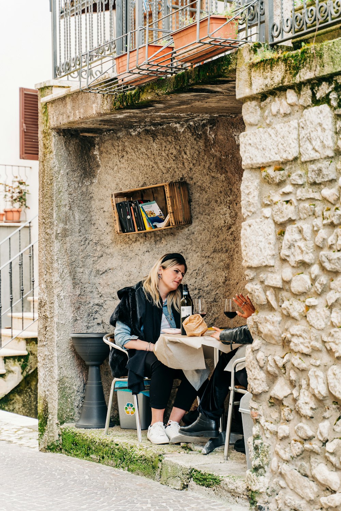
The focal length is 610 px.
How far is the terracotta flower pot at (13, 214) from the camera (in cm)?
975.8
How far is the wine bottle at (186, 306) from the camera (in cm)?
451.2
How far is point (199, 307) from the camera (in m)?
4.398
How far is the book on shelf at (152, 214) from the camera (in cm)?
523.8
